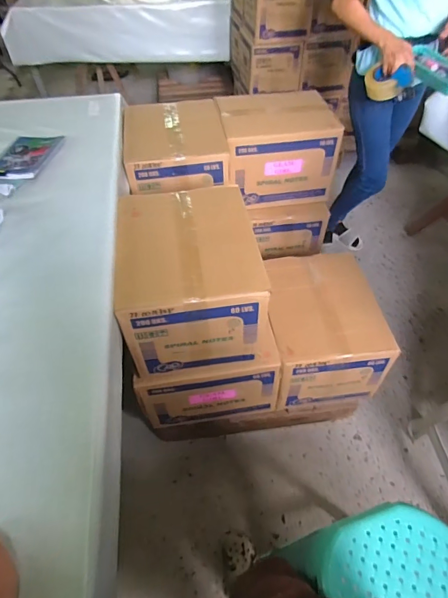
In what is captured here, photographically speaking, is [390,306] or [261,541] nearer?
[261,541]

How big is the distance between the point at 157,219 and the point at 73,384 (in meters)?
0.499

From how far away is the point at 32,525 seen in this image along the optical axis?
496mm

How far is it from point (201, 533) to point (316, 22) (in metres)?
2.353

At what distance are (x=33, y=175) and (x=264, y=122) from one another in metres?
0.794

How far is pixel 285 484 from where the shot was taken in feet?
4.156

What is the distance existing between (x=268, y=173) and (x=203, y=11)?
159.8cm

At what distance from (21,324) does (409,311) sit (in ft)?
5.315

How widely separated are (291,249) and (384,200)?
1.196 metres

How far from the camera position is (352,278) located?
1188mm

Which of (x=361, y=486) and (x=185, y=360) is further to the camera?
(x=361, y=486)

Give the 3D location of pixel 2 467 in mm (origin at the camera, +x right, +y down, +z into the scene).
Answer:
(-325, 247, 545)

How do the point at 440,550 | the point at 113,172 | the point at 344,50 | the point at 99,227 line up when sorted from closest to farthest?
the point at 440,550 → the point at 99,227 → the point at 113,172 → the point at 344,50

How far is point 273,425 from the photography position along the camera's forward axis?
51.72 inches

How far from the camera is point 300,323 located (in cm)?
111.0

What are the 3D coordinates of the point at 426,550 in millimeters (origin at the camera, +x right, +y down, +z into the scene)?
(349, 433, 642)

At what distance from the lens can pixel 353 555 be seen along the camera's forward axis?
0.640m

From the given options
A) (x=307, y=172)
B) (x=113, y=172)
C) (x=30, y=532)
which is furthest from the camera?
(x=307, y=172)

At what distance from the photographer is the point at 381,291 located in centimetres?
183.6

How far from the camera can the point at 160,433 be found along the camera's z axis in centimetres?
132.3

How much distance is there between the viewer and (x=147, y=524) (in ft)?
3.938

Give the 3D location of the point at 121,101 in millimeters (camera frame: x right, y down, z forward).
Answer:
(-381, -734, 1384)

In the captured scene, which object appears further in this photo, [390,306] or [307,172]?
[390,306]
